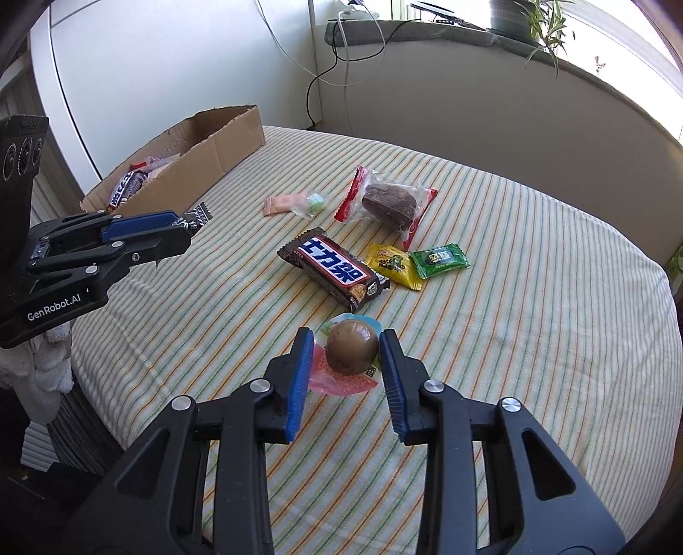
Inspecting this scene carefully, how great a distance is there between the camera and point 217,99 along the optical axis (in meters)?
0.413

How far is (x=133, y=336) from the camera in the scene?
16.2 cm

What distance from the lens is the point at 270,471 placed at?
0.357ft

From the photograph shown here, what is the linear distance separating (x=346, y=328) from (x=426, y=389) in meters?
0.050

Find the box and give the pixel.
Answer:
(222, 150)

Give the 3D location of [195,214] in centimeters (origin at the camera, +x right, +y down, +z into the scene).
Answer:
(-9.8, -3.7, 15.2)

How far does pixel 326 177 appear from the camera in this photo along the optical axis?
0.272 meters

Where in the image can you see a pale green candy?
(316, 203)

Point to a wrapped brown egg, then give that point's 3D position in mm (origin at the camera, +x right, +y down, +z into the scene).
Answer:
(352, 352), at (4, 36, 111)

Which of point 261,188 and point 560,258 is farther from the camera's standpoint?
point 261,188

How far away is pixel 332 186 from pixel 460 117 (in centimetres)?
43.9

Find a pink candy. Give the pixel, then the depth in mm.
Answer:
[282, 203], 241 mm

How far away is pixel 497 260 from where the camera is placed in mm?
188

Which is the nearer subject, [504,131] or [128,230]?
[128,230]

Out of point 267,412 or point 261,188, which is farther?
point 261,188

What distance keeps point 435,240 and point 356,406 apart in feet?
0.470

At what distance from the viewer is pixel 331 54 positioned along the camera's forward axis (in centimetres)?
51.6

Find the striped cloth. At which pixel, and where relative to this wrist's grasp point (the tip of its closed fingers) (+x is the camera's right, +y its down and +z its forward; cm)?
[512,342], offset (11.2, 1.2, 1.5)

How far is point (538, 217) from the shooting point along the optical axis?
21.5cm

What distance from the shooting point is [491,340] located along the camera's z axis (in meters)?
0.148

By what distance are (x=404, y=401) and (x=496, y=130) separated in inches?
24.06

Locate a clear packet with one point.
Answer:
(389, 201)

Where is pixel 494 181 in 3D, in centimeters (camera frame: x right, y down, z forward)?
(17.5, -10.3, 25.5)
